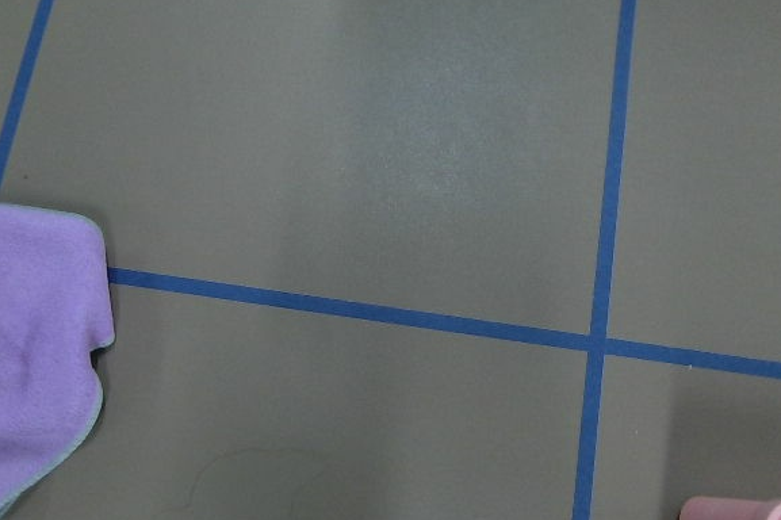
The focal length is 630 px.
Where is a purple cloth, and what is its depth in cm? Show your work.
Position in the image: (22, 305)
Endpoints: (23, 207), (23, 490)
Apparent size = 490 - 207 = 283 px
Physical size ~ 16.7 cm
Distance = focal length * physical size / apparent size = 630 * 16.7 / 283 = 37.2 cm
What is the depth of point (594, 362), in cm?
38.0
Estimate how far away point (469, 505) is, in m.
0.368
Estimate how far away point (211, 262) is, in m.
0.399
